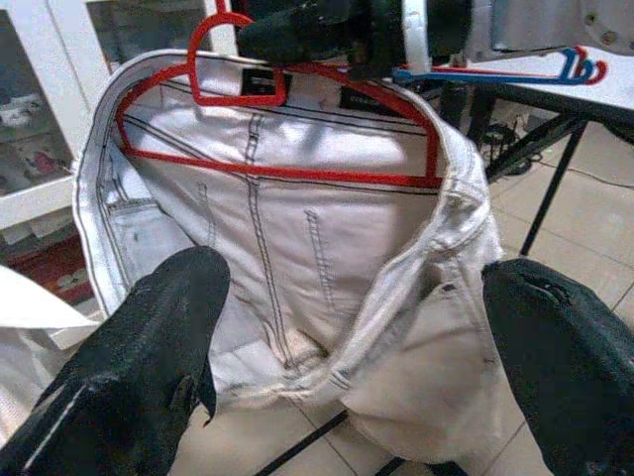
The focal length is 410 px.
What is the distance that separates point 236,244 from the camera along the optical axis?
39.5 cm

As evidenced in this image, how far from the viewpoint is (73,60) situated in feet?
2.51

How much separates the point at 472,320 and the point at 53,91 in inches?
33.52

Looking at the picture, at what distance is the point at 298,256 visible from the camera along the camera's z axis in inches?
14.27

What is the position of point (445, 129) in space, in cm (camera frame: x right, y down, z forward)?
(7.4, -6.6, 24.2)

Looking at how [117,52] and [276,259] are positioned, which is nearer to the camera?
[276,259]

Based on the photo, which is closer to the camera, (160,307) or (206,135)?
(160,307)

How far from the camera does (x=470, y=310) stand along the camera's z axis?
32.0 cm

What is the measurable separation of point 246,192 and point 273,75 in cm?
10.5

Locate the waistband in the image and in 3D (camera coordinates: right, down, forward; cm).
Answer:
[337, 150], at (1.1, -6.6, 29.8)

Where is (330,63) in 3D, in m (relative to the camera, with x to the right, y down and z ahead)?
(0.005, -0.114, 0.259)

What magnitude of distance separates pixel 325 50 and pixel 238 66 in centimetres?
9.0

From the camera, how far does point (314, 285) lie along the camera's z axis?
1.227 ft

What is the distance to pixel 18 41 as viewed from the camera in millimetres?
722

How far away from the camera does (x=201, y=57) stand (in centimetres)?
29.9

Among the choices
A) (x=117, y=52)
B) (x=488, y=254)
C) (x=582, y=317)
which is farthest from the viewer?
(x=117, y=52)

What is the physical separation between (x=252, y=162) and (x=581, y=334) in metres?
0.29

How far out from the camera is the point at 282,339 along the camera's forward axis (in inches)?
17.41
